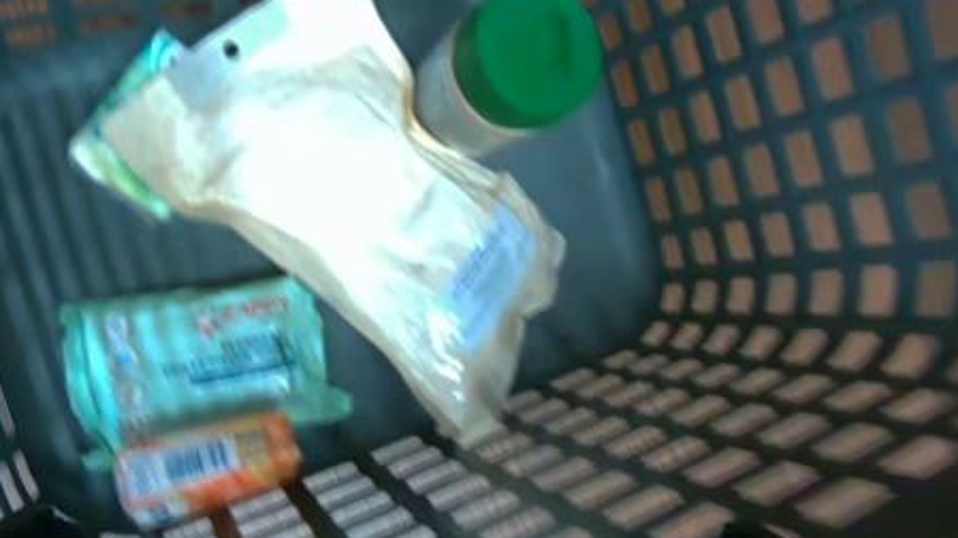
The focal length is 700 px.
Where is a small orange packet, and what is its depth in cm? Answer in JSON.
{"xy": [201, 466], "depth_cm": 29.1}
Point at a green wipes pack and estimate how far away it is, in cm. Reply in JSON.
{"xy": [186, 355], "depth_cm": 32.3}
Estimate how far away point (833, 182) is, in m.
0.320
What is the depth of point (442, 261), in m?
0.343
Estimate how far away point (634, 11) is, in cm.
38.5
